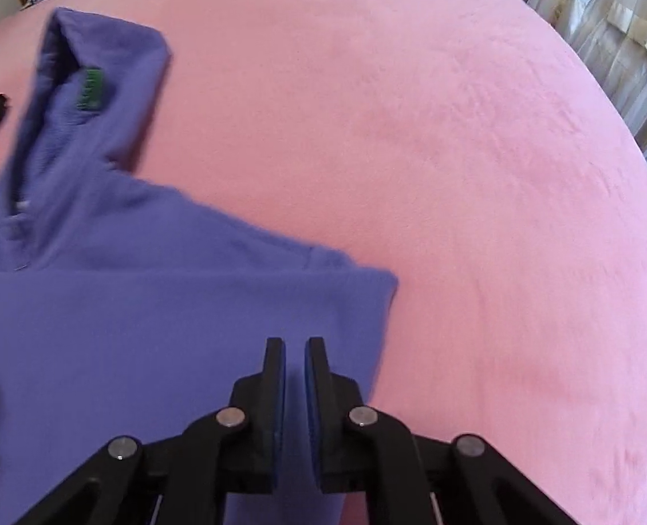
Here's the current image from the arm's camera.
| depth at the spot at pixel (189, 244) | 19.4 cm |
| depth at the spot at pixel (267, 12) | 35.8 cm |
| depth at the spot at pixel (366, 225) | 20.8 cm |
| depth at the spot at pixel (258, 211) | 21.7 cm |
